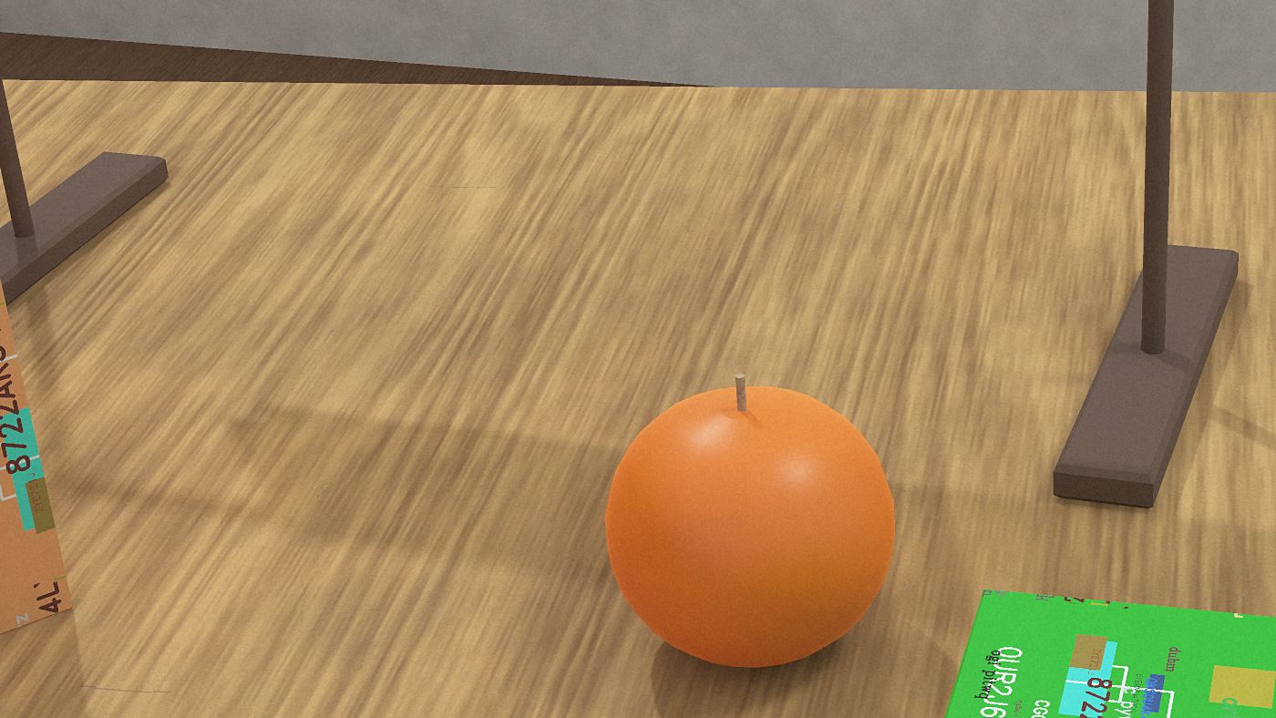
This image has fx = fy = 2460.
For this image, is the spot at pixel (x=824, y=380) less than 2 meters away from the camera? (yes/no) yes
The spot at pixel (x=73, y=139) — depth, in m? roughly 1.062 meters
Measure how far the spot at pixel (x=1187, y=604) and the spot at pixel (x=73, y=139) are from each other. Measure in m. roughly 0.570 meters
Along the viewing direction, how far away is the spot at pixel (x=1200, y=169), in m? roughly 0.945 meters
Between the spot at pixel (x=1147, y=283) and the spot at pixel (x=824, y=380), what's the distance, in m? roughly 0.111 meters
